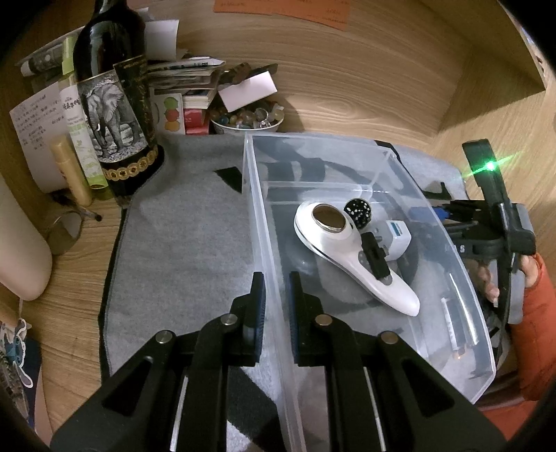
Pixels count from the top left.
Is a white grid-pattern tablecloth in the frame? No.
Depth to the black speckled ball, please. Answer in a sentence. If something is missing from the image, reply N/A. The black speckled ball appears at a camera distance of 20.7 centimetres.
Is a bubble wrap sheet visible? No.
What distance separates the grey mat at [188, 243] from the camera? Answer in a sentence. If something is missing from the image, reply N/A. Seen from the camera, the grey mat at [188, 243] lies at a depth of 18.3 centimetres.
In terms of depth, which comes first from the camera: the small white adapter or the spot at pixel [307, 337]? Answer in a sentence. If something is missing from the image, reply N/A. In the depth comparison of the small white adapter and the spot at pixel [307, 337], the closer one is the spot at pixel [307, 337].
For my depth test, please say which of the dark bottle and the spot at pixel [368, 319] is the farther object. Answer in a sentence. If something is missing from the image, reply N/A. From the camera's viewpoint, the farther of the dark bottle and the spot at pixel [368, 319] is the spot at pixel [368, 319].
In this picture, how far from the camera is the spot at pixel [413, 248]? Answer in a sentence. The estimated depth of the spot at pixel [413, 248] from the camera is 18.3 centimetres.
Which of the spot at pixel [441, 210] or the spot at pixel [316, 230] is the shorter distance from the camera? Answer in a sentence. Between the spot at pixel [441, 210] and the spot at pixel [316, 230], the one more in the foreground is the spot at pixel [316, 230].
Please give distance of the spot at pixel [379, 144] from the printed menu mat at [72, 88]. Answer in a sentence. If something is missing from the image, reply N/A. N/A
